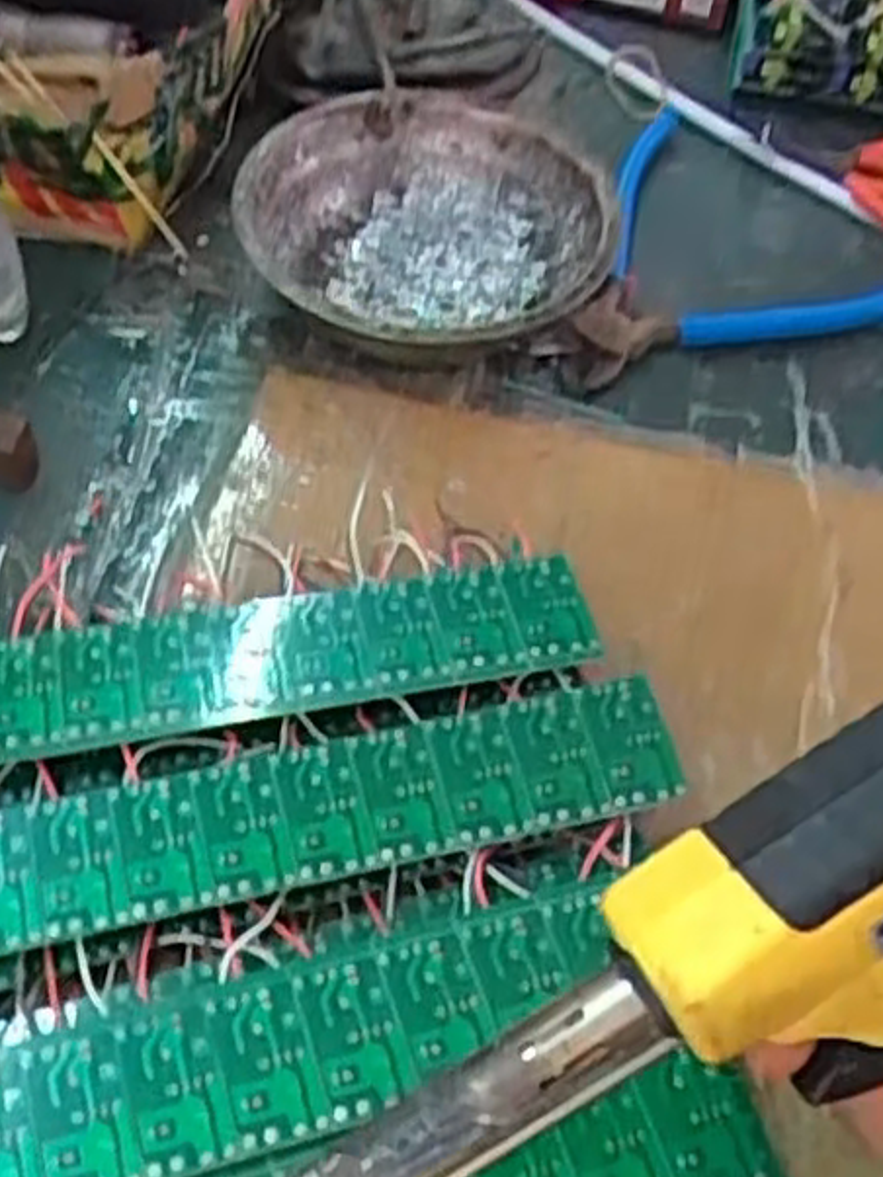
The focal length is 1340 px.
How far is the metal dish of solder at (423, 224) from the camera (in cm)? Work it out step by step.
Opposite edges: (230, 219), (616, 219)
True span ≈ 13.5 cm
Span in the image = 616 − 230 = 386 px
Depth = focal length × true span / span in the image = 1340 × 13.5 / 386 = 46.9 cm
